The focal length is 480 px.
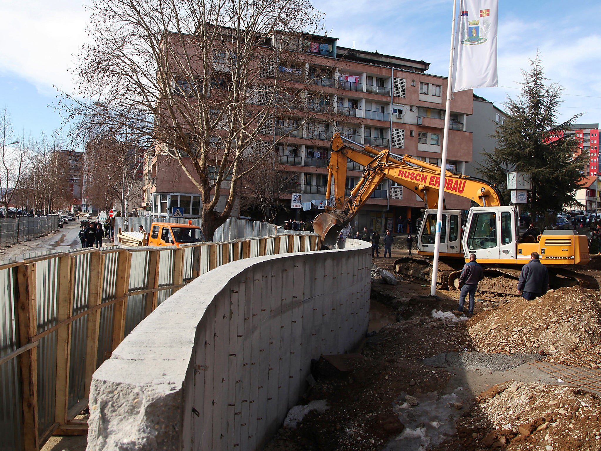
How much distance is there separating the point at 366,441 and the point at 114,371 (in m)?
3.99

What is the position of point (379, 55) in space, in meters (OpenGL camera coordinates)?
(9.06, 19.49, -54.94)

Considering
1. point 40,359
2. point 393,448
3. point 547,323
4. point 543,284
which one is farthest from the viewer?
point 543,284

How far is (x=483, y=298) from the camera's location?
1535 cm

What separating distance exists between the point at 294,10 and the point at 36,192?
46.2 metres

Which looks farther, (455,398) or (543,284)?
(543,284)

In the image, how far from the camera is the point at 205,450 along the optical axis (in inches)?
119

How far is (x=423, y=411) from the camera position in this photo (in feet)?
18.8

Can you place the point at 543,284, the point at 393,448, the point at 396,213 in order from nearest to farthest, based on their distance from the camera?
the point at 393,448
the point at 543,284
the point at 396,213

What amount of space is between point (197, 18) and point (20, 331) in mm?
15746

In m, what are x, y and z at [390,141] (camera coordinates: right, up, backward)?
(9.36, 8.69, -49.56)

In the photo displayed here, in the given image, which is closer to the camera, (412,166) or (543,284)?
(543,284)

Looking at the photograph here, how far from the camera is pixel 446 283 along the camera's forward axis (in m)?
16.7

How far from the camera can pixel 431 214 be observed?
692 inches

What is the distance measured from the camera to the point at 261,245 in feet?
33.6

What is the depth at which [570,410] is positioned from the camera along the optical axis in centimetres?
464

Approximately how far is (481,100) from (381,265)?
43.4 m

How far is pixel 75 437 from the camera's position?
15.3 ft

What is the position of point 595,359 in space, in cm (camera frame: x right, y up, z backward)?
(428, -194, -692)

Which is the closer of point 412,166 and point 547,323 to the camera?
point 547,323

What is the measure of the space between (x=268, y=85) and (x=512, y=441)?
1732 centimetres

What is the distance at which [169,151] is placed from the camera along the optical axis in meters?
19.5

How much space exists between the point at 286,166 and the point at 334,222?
1128 inches
